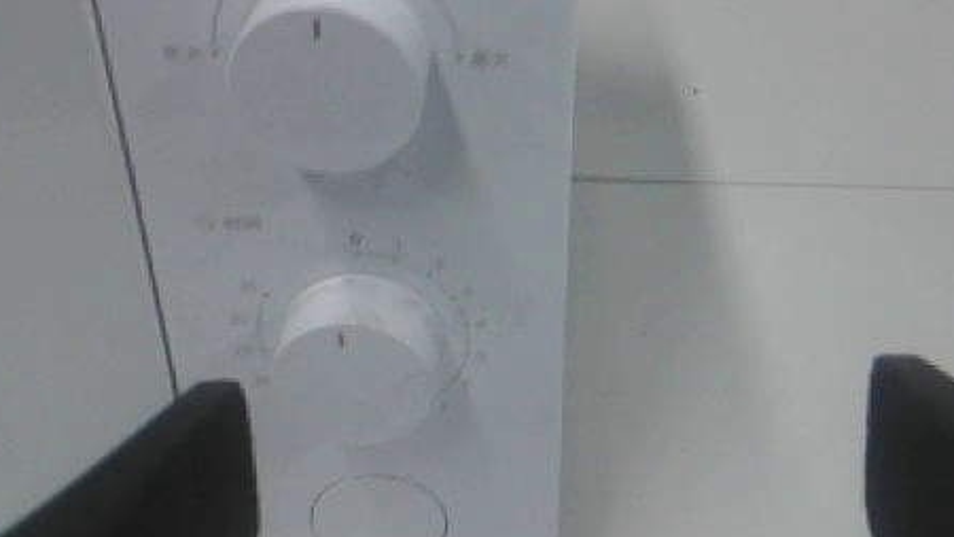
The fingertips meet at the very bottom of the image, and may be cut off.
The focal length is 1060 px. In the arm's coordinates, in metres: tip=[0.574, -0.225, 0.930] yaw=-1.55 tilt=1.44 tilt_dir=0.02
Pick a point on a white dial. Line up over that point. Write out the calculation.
White dial: pixel (363, 366)
Where the gripper would land: below the picture
Error right in the picture ≈ -0.039 m
Error up in the picture ≈ 0.098 m
Picture right, in the arm's axes = (cos(yaw), sin(yaw)) = (cos(-1.55), sin(-1.55)) = (0.021, -1.000)
Picture up, in the arm's axes = (-sin(yaw), cos(yaw)) = (1.000, 0.021)
Move = error right × picture right + error up × picture up = -0.039 × (0.021, -1.000) + 0.098 × (1.000, 0.021) = (0.097, 0.041) m
New position = tip + move = (0.574, -0.225) + (0.097, 0.041) = (0.671, -0.184) m
Length of the move = √(0.097² + 0.041²) = 0.105 m
Lined up already (within 0.02 m)? 0.105 ≥ 0.02, so no
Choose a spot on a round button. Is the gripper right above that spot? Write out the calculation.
Round button: pixel (378, 521)
Where the gripper would land: below the picture
Error right in the picture ≈ -0.040 m
Error up in the picture ≈ 0.118 m
Picture right, in the arm's axes = (cos(yaw), sin(yaw)) = (cos(-1.55), sin(-1.55)) = (0.021, -1.000)
Picture up, in the arm's axes = (-sin(yaw), cos(yaw)) = (1.000, 0.021)
Move = error right × picture right + error up × picture up = -0.040 × (0.021, -1.000) + 0.118 × (1.000, 0.021) = (0.117, 0.042) m
New position = tip + move = (0.574, -0.225) + (0.117, 0.042) = (0.691, -0.183) m
Length of the move = √(0.117² + 0.042²) = 0.124 m
Lined up (within 0.02 m)? 0.124 ≥ 0.02, so no
